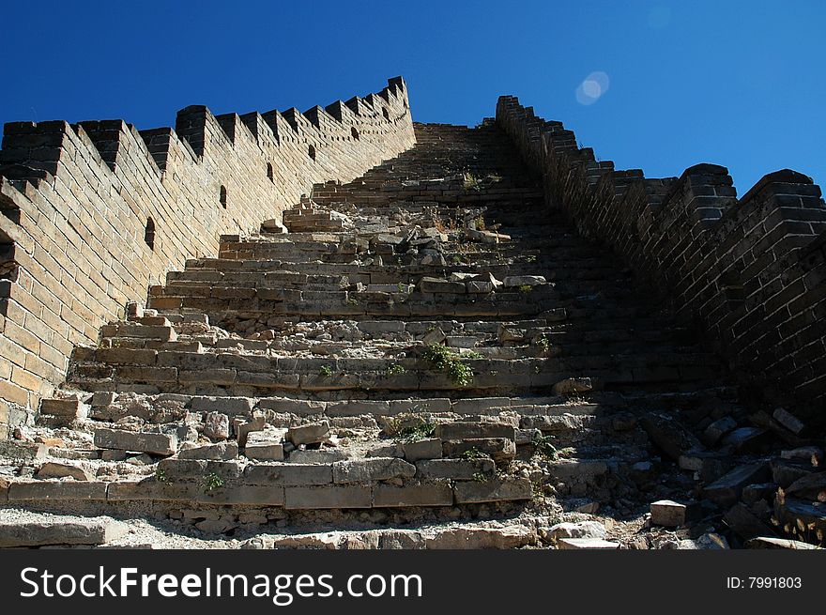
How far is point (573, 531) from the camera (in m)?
4.113
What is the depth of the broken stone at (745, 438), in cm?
510.9
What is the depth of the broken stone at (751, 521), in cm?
394.1
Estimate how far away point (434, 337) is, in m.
6.691
